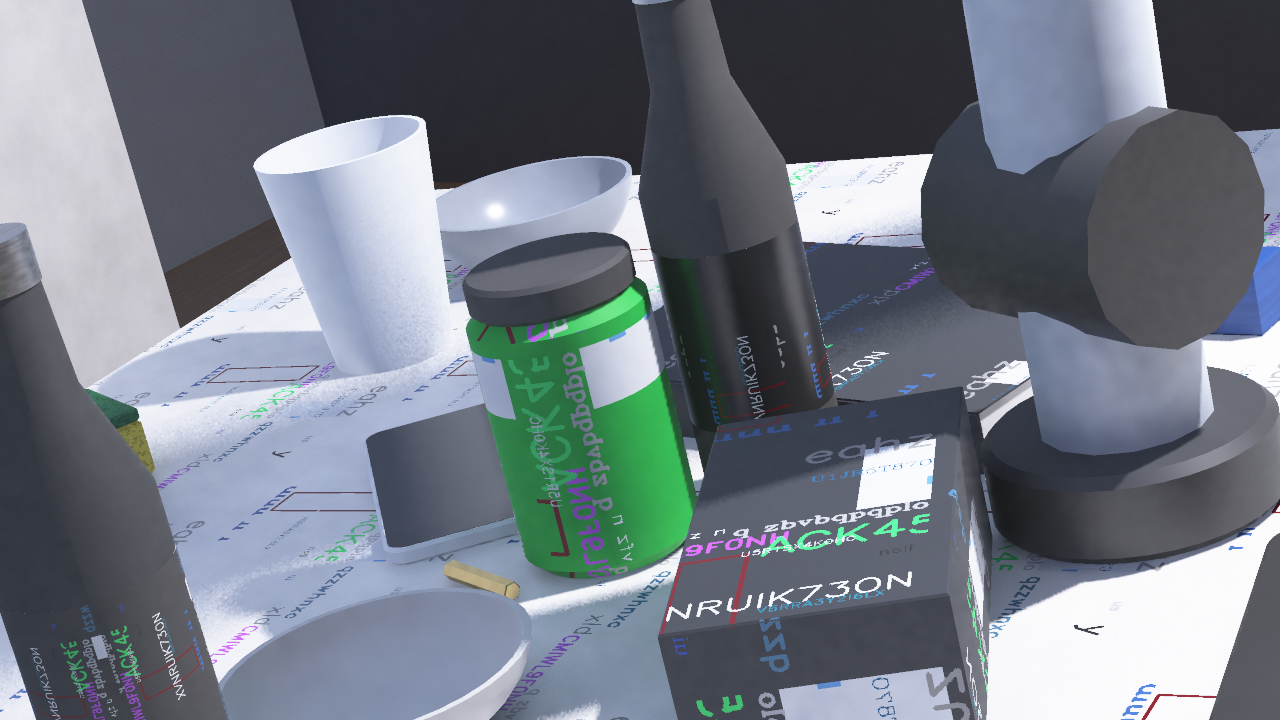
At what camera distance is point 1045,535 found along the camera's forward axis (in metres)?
0.984

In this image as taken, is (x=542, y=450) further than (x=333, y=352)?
No

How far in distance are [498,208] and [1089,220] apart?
0.659 m

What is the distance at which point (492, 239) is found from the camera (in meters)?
1.437

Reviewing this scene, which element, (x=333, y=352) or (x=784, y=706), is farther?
(x=333, y=352)

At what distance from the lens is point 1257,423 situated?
0.980 meters

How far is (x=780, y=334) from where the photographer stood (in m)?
1.060

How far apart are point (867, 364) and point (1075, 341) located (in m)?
0.191

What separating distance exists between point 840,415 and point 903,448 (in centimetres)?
4.9

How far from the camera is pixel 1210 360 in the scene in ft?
3.741

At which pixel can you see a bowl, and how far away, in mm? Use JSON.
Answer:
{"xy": [530, 202], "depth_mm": 1540}

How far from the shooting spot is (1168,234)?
943mm

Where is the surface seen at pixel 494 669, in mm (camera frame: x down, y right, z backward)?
(114, -53, -986)

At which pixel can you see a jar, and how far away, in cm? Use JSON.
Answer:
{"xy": [580, 404], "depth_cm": 104.0}

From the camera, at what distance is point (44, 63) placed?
1.761 m

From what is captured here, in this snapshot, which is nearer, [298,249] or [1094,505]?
[1094,505]

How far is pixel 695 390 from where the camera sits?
1078 mm

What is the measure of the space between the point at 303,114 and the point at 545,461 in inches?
172.21

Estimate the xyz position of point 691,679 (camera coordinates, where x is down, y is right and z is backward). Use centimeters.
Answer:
(10.2, 1.6, -86.0)
